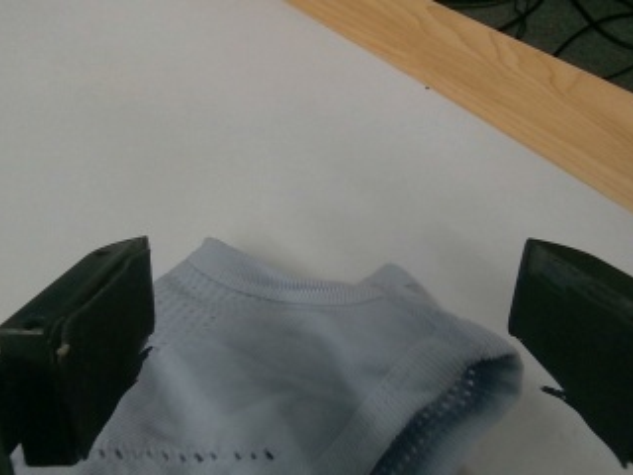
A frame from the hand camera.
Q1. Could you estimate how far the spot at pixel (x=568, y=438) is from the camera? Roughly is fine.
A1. 6 inches

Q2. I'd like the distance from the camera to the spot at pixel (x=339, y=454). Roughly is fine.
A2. 5 inches

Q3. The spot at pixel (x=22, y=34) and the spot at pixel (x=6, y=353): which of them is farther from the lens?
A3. the spot at pixel (x=22, y=34)

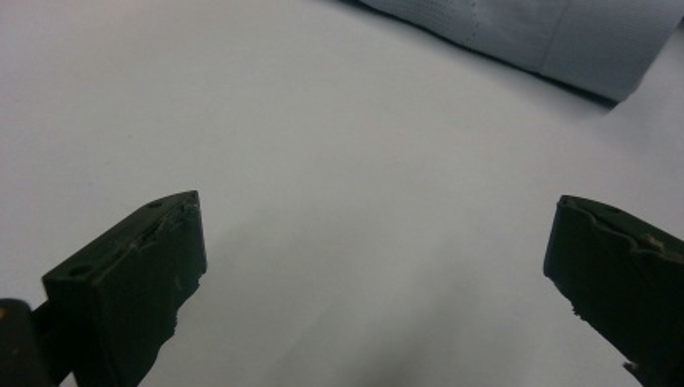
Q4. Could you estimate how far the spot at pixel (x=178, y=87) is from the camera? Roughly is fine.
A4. 9 inches

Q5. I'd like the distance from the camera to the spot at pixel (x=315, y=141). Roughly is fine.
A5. 8 inches

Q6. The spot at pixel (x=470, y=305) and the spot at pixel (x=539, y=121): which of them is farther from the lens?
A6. the spot at pixel (x=539, y=121)

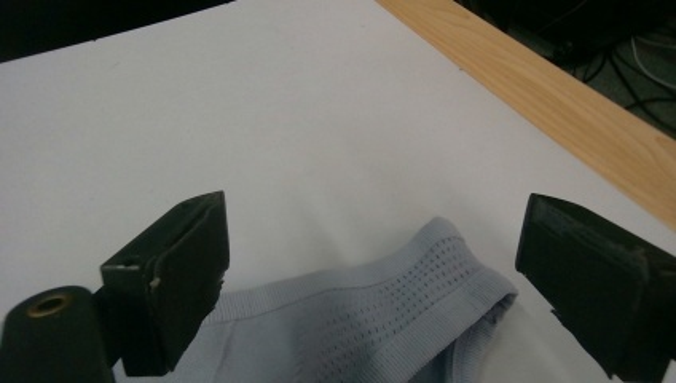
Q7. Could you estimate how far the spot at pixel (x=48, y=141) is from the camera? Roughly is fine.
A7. 9 inches

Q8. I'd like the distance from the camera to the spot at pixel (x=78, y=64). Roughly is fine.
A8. 11 inches

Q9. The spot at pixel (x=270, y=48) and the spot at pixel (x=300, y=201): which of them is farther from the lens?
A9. the spot at pixel (x=270, y=48)

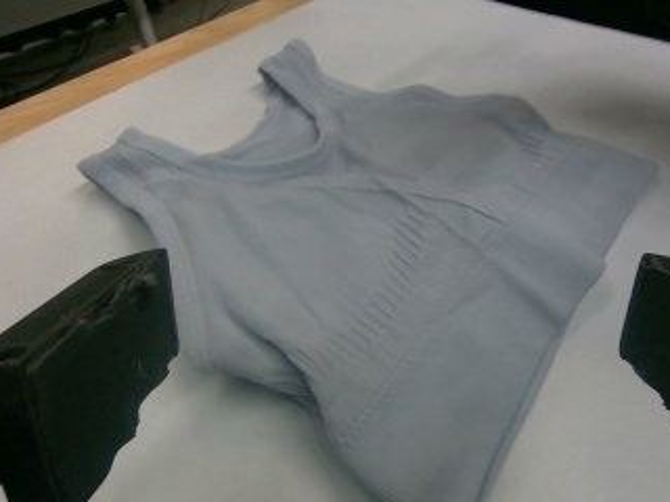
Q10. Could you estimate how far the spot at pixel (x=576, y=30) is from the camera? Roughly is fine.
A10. 19 inches

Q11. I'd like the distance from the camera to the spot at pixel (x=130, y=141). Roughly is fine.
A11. 13 inches

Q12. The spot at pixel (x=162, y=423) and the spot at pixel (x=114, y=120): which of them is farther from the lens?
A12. the spot at pixel (x=114, y=120)

